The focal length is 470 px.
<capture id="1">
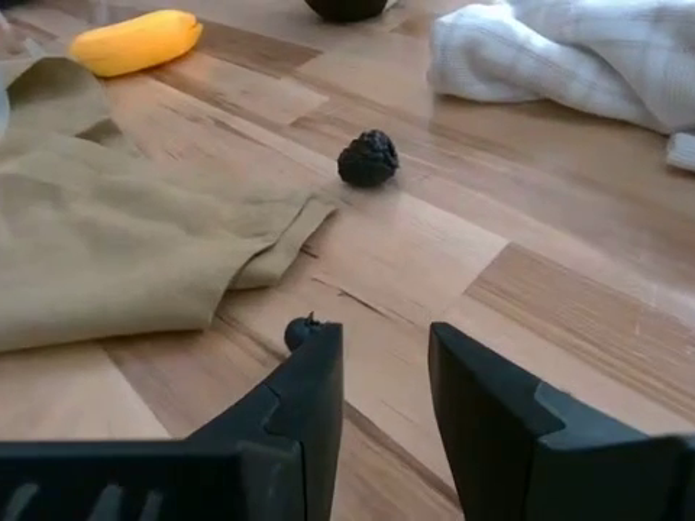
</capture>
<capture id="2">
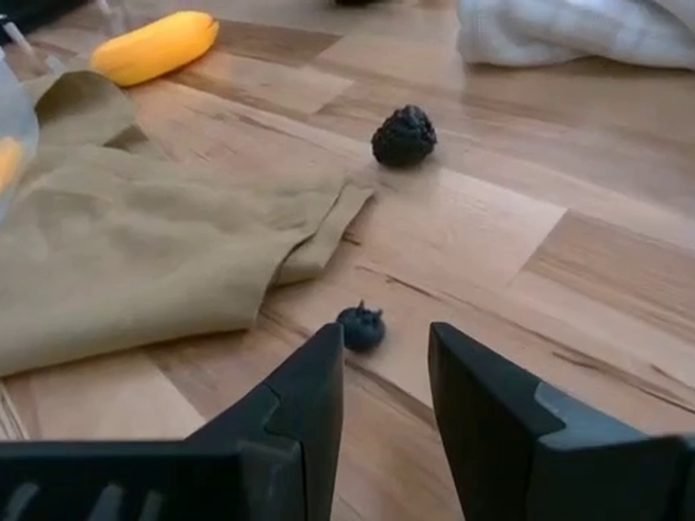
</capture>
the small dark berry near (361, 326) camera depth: 142 mm.
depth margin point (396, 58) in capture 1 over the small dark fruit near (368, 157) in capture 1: 98 mm.
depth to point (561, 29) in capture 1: 224 mm.
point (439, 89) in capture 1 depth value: 251 mm.
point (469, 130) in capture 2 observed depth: 210 mm.
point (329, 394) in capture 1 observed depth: 77 mm.
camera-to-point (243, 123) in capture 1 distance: 271 mm.
